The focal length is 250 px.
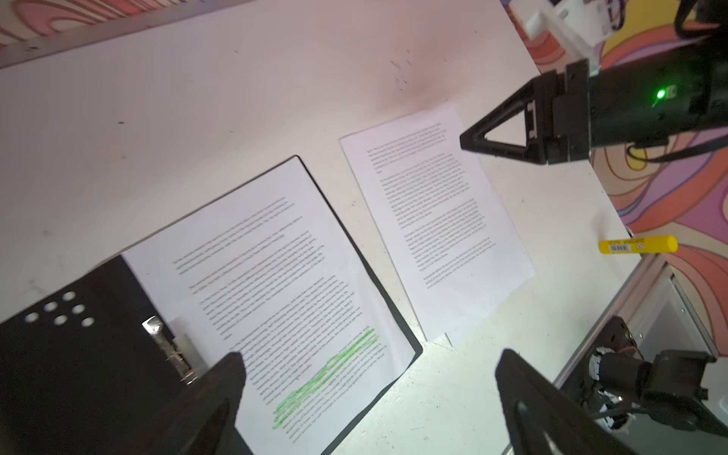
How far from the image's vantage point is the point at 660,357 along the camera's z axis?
1.163 ft

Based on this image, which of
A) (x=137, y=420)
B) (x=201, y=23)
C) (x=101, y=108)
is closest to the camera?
(x=137, y=420)

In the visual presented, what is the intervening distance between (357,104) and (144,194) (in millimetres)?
287

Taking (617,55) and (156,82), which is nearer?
(156,82)

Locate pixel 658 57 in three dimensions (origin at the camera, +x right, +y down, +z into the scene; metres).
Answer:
(0.199, -0.106, 0.173)

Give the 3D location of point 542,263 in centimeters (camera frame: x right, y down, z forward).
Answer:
(30.8, 6.5, 44.3)

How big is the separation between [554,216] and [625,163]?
218 mm

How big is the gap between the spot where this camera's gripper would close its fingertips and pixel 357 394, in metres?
0.268

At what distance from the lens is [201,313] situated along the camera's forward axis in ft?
0.915

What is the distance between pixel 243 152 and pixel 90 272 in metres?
0.192

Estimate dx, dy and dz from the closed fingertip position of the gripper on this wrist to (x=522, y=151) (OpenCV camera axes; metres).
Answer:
(0.144, -0.113, 0.139)

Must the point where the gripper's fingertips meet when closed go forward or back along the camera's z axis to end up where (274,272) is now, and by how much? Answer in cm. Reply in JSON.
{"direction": "forward", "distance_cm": 21.4}

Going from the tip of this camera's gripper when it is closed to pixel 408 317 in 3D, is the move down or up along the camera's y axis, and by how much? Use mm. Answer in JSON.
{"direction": "down", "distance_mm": 71}

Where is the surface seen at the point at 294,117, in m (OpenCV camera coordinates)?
(-0.097, -0.136, 0.348)

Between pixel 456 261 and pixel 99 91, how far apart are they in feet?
1.603

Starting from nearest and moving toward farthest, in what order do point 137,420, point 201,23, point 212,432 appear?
point 212,432
point 137,420
point 201,23

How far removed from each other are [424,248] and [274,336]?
0.745 feet

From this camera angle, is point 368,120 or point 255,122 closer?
point 255,122

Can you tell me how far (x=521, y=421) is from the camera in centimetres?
8.2

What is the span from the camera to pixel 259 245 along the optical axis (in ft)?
1.013

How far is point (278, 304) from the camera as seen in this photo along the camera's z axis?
305 mm

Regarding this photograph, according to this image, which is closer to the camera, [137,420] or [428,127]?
[137,420]

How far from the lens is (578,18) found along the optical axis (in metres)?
0.194

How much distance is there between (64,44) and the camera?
0.287 meters

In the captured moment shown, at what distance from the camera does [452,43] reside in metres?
0.455

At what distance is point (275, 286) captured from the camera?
1.006ft

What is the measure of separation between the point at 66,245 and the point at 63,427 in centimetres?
15.9
